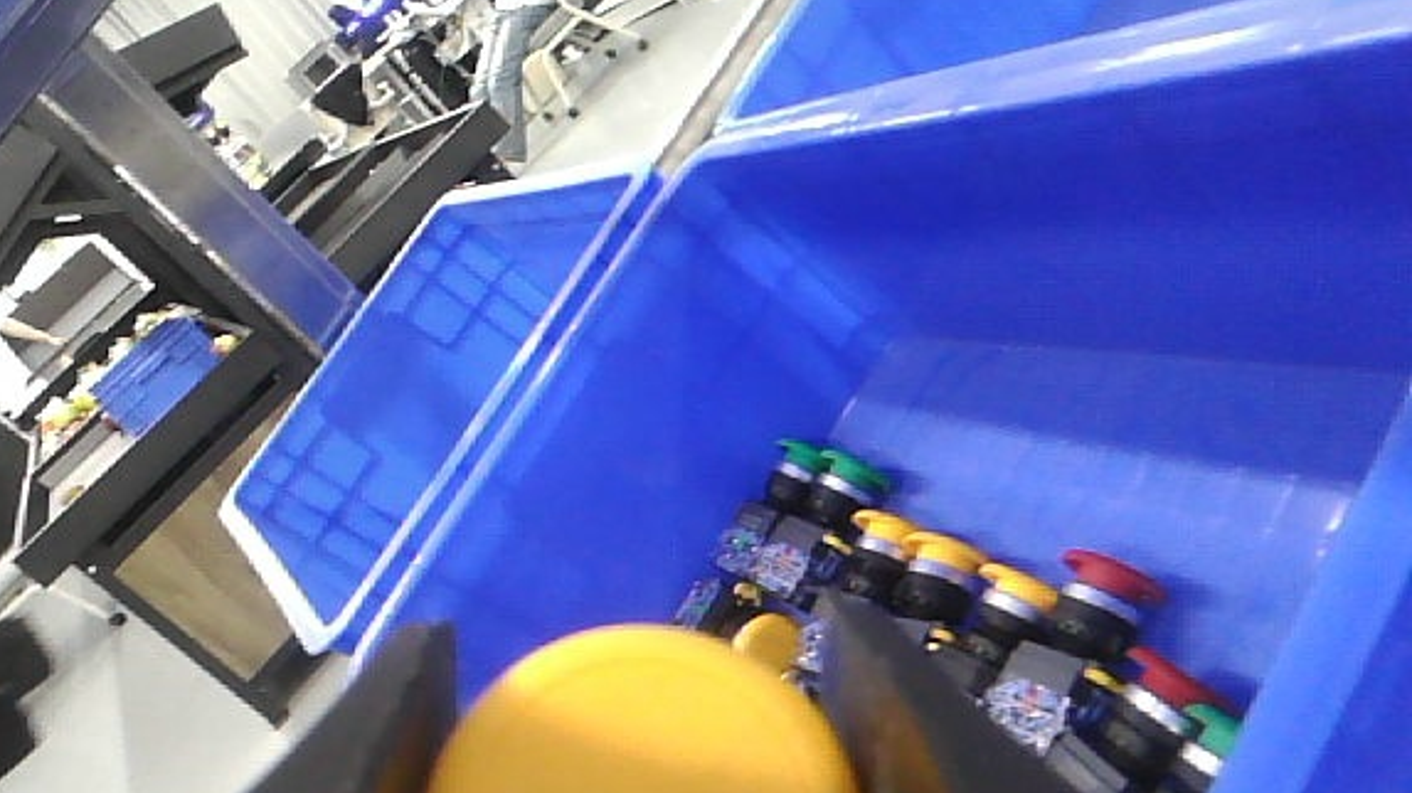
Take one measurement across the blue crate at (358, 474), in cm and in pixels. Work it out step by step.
True size ≈ 31.9 cm
Edges: (277, 598), (547, 181)
Size in pixels = √((547 - 277)² + (598 - 181)²) = 497 px
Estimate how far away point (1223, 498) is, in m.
0.454
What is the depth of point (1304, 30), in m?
0.328
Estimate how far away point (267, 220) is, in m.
1.010
